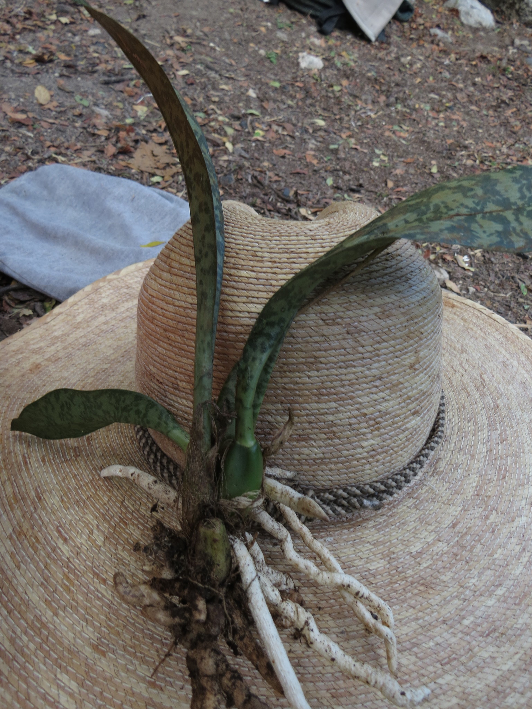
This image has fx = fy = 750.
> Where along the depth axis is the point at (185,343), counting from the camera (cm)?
40.2
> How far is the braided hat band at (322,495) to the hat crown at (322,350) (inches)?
3.4
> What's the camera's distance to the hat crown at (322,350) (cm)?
38.4
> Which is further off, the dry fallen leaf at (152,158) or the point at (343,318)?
dry fallen leaf at (152,158)
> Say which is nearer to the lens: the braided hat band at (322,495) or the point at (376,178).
braided hat band at (322,495)
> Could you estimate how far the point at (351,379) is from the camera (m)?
0.391
